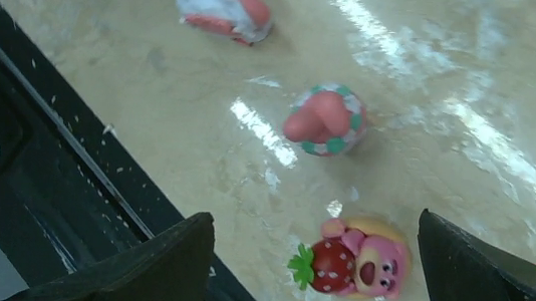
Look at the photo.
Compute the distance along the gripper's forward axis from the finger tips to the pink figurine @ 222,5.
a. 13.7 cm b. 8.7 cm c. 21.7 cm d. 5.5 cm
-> a. 13.7 cm
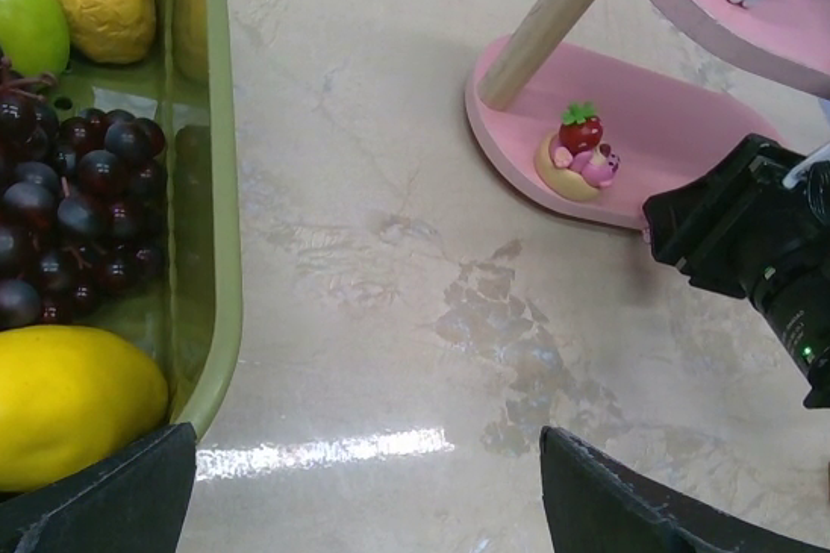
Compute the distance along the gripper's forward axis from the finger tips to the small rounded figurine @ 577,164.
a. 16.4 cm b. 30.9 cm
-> b. 30.9 cm
